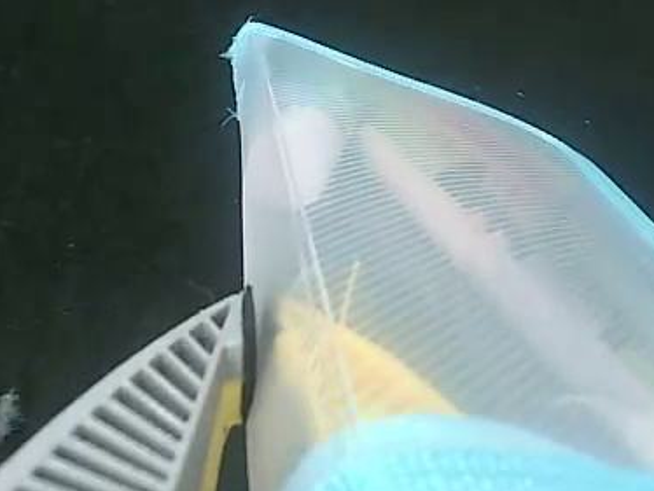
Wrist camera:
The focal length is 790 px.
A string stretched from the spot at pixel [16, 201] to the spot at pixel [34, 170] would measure 0.5 inches.
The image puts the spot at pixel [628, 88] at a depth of 12.5 inches.
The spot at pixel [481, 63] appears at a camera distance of 12.0 inches.
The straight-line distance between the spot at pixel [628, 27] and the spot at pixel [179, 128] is 7.7 inches.
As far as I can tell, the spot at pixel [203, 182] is 10.3 inches from the camera.
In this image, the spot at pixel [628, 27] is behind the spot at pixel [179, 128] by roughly 2.5 inches.
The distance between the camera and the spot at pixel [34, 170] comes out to 9.8 inches.
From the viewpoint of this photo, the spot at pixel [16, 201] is 9.6 inches away.
